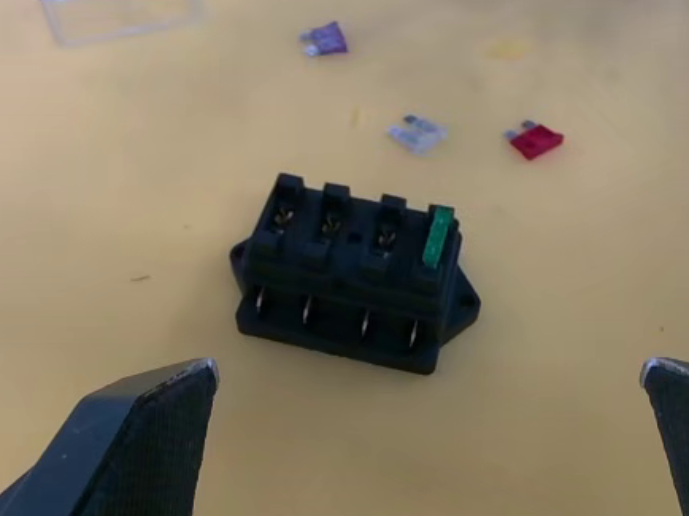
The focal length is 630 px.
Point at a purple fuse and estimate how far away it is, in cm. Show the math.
Location: (324, 38)
Edge pixels: (303, 49), (344, 35)
Size in the image = sqrt((344 - 303)**2 + (49 - 35)**2) = 43 px
Actual size ~ 2.0 cm
Depth = focal length * actual size / size in the image = 630 * 2.0 / 43 = 29.3 cm
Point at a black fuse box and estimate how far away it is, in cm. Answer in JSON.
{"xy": [342, 275], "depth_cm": 17.5}
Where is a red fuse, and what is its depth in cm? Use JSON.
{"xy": [535, 140], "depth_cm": 25.4}
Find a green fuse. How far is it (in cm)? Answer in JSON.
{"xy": [443, 213], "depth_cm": 17.9}
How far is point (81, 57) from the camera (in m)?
0.272
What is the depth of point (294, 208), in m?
0.188
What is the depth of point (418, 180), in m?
0.243
